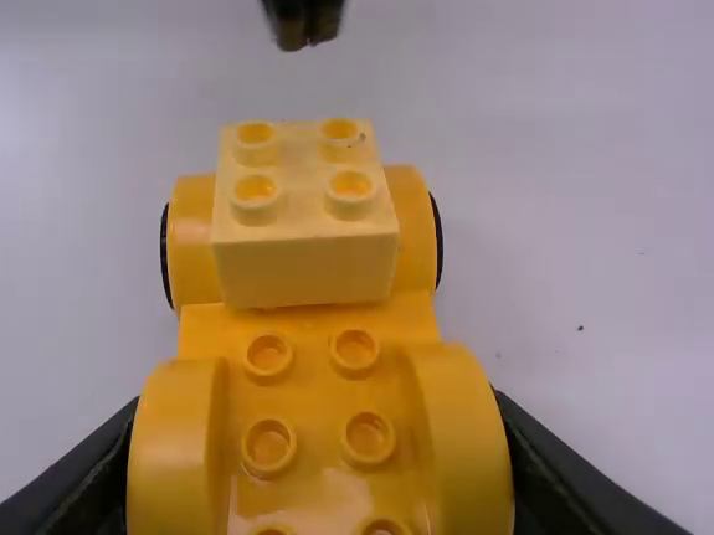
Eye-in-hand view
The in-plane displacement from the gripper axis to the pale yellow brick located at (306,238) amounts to 0.1 in to the left and 1.4 in up.
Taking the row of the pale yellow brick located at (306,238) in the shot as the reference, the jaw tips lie below it.
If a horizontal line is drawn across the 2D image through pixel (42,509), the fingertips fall above it.
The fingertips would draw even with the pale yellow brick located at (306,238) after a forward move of 0.2 in.
